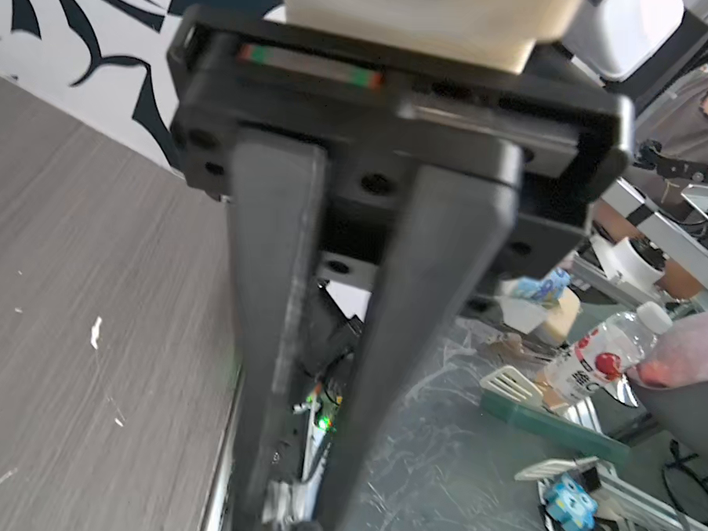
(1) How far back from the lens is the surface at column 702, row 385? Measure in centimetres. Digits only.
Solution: 128.1
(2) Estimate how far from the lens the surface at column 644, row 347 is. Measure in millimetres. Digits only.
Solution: 778
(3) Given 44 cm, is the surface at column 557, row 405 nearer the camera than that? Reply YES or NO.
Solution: NO.
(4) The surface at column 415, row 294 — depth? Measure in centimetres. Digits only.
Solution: 10.9
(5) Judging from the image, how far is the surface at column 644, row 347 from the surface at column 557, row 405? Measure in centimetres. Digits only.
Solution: 13.5
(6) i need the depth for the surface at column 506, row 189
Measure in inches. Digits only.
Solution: 4.4
